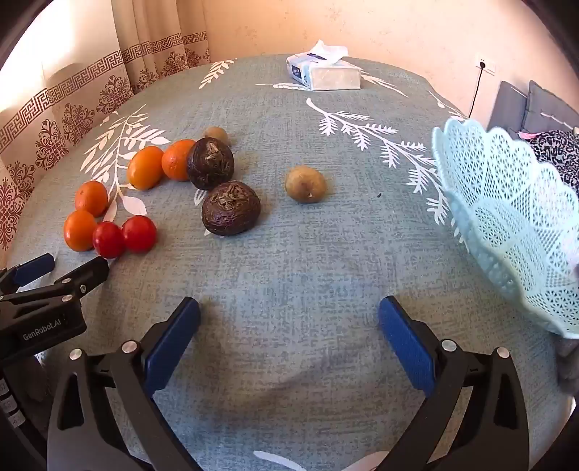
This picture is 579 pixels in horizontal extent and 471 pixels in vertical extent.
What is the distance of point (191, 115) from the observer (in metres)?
0.266

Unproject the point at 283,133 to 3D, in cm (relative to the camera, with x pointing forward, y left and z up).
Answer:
(21.4, 0.4, 10.9)

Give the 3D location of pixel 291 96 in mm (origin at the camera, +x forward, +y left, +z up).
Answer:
(275, -7, 204)

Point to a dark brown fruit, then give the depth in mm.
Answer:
[231,207], 131 mm

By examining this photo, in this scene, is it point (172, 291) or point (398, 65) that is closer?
point (172, 291)

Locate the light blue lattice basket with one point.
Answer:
[507,225]

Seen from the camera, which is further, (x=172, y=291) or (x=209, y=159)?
(x=209, y=159)

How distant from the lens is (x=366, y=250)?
0.129 meters

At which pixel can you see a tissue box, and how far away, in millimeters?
(324,71), 266 millimeters

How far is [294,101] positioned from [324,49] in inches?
6.65

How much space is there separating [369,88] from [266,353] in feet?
1.337

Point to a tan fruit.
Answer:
(306, 183)

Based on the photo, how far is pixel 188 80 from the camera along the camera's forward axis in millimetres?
392

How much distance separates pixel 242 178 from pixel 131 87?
0.656m

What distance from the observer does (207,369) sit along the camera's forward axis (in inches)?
3.52

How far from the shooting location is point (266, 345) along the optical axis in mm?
97

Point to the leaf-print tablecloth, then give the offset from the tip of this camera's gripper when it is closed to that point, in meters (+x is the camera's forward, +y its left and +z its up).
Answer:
(290, 261), offset (-0.003, -0.001, 0.023)

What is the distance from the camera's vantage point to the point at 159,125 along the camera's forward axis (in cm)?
26.1

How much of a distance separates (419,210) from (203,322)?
16.2 centimetres

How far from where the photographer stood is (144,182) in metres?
0.166

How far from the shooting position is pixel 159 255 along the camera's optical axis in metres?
0.133

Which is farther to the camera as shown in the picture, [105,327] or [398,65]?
[398,65]
